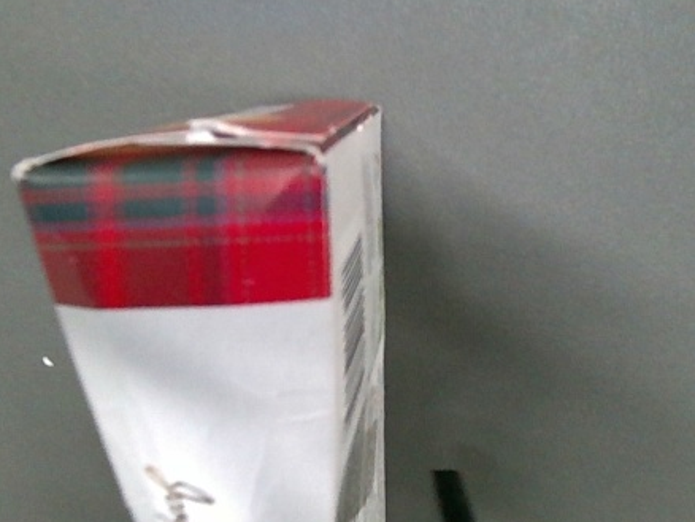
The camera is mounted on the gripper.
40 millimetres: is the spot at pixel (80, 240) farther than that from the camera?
yes
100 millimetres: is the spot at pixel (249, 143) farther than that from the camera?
no
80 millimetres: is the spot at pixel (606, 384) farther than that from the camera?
yes
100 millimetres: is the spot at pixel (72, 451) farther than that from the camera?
yes
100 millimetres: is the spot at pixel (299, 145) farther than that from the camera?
no
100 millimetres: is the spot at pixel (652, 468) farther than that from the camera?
yes
